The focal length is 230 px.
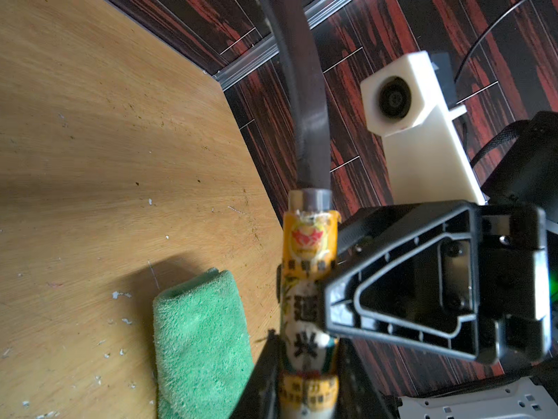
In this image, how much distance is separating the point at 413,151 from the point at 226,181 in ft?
1.32

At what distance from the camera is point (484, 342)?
0.10m

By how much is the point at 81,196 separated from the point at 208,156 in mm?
244

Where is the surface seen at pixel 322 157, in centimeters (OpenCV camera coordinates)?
(1.4, -1.5, 7.4)

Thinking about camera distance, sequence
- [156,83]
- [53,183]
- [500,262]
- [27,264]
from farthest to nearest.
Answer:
[156,83] > [53,183] > [27,264] > [500,262]

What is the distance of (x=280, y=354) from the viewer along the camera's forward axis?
3.12 inches

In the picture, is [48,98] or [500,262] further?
[48,98]

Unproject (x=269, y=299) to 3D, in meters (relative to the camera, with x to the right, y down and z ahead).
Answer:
(-0.016, 0.159, 0.444)

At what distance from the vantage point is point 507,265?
9.6 cm

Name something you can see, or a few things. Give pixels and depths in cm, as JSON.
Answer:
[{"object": "yellow label", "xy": [309, 250], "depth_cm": 7.0}]

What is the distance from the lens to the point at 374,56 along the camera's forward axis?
1.858 ft

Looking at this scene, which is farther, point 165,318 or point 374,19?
point 374,19

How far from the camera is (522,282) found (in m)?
0.09

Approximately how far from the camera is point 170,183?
35.0cm

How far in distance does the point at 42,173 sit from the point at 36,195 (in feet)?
0.07

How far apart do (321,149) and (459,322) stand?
0.09 m

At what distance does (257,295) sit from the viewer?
0.42 metres

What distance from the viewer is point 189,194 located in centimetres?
37.4
